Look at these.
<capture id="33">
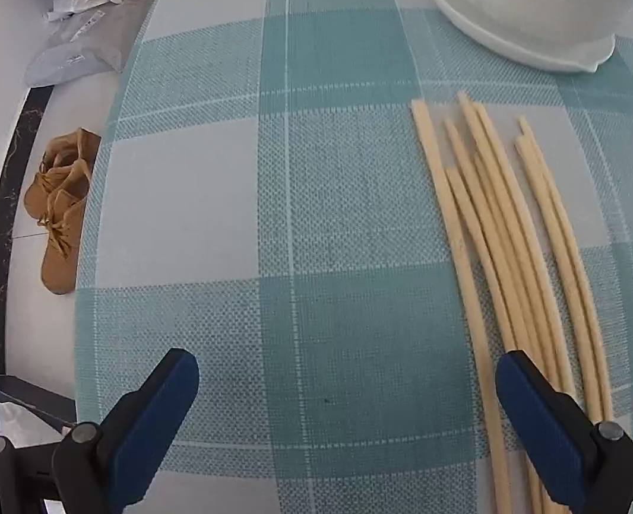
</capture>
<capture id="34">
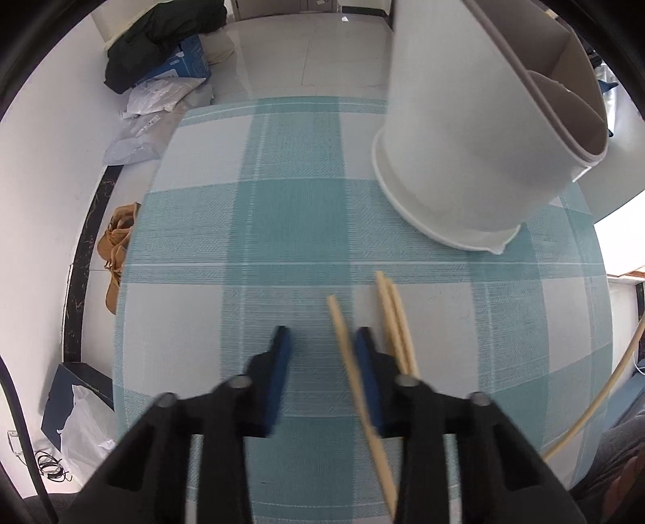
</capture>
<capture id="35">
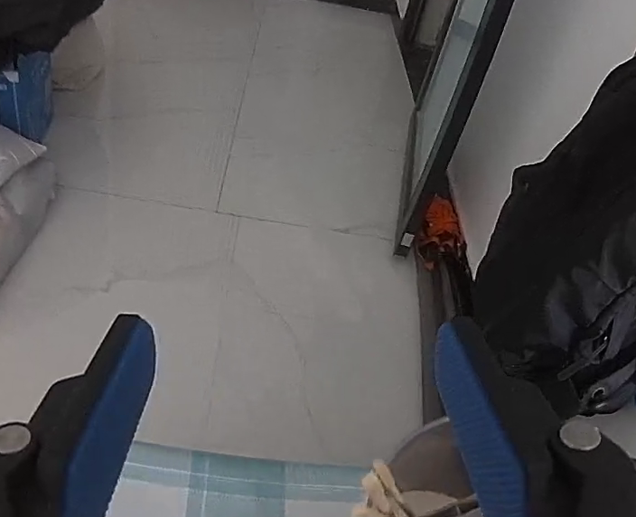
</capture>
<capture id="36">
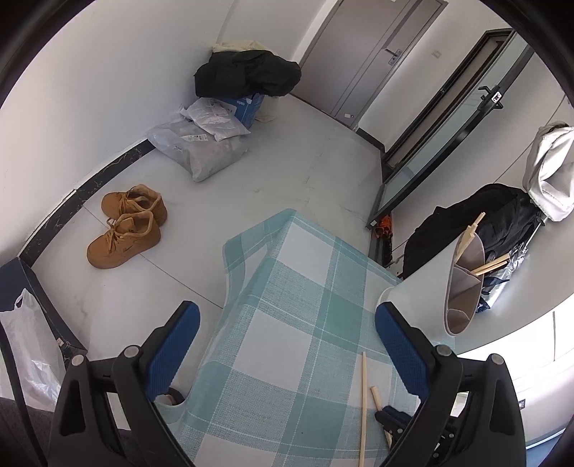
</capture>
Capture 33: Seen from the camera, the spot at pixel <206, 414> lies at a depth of 4.8 inches.
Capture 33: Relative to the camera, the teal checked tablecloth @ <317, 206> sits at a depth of 5.4 inches.
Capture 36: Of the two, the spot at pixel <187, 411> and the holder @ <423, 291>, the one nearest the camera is the spot at pixel <187, 411>.
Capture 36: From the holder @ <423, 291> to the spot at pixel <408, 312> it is 1.4 inches.
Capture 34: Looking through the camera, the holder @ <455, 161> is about 3.1 inches away.
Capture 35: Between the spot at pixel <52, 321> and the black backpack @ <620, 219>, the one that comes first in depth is the black backpack @ <620, 219>.
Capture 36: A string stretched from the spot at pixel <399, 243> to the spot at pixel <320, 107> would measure 72.1 inches.
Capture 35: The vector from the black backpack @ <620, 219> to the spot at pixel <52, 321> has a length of 34.8 inches.
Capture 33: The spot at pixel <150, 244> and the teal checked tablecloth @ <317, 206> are 2.7 inches apart.
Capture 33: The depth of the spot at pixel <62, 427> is 16.6 inches.
